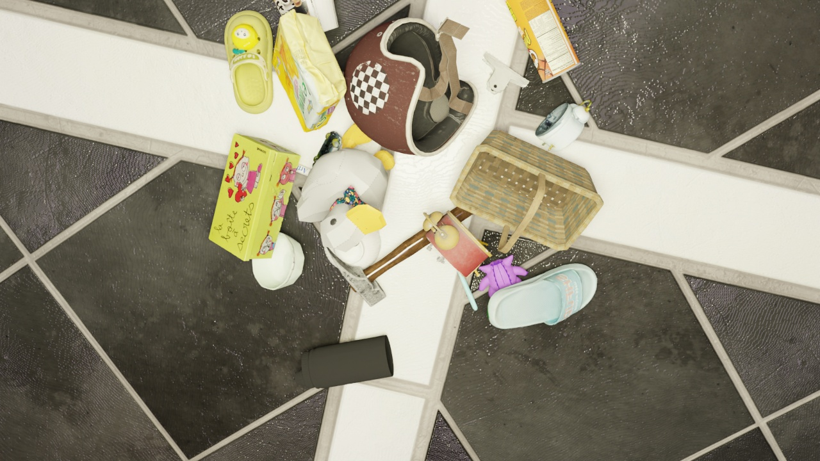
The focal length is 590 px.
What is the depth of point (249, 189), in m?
1.09
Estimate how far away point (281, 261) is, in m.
1.15
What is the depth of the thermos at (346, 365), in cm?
122.2
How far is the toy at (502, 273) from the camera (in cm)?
118.5
